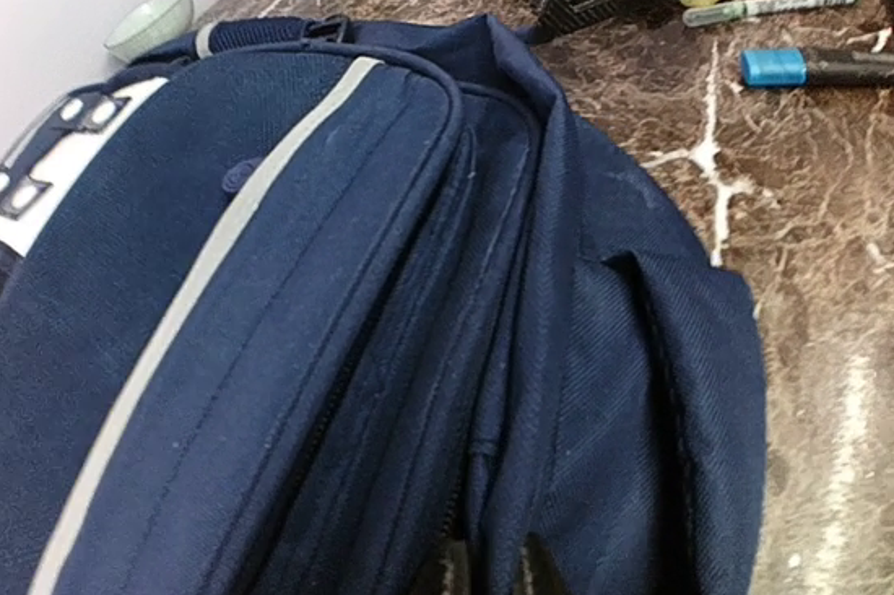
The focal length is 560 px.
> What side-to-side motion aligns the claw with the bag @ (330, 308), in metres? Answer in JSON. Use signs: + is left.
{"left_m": 0.034}
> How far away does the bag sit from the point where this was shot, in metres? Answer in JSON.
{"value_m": 0.119}
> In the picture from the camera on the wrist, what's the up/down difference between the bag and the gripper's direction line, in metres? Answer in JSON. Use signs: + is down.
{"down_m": -0.029}
